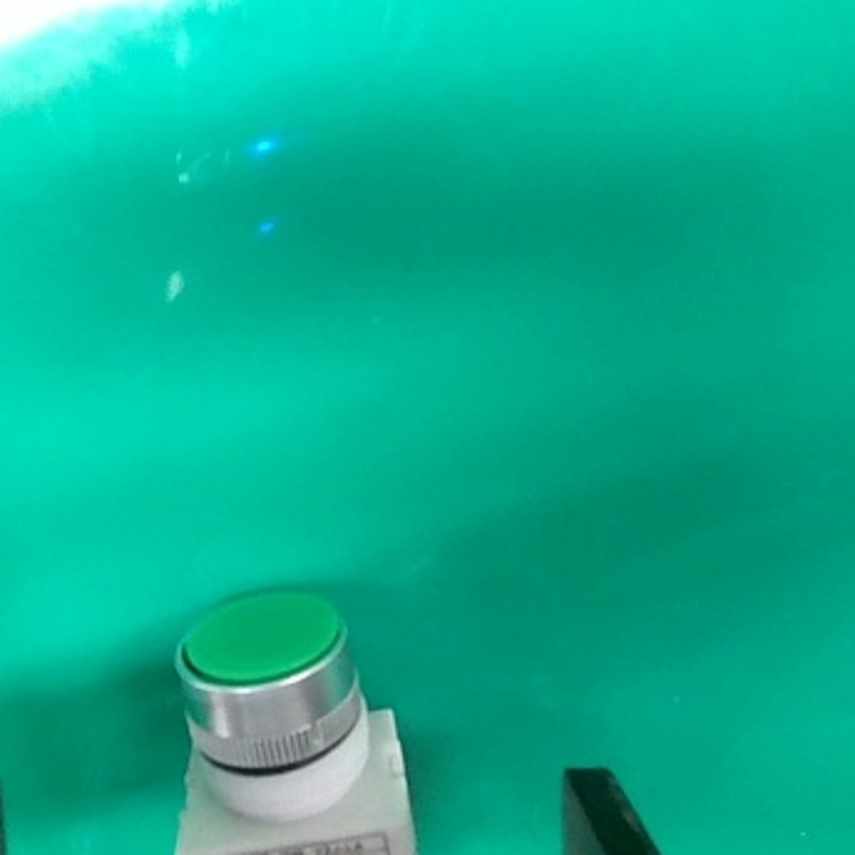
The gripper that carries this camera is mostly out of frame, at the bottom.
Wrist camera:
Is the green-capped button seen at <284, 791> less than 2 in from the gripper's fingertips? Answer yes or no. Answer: yes
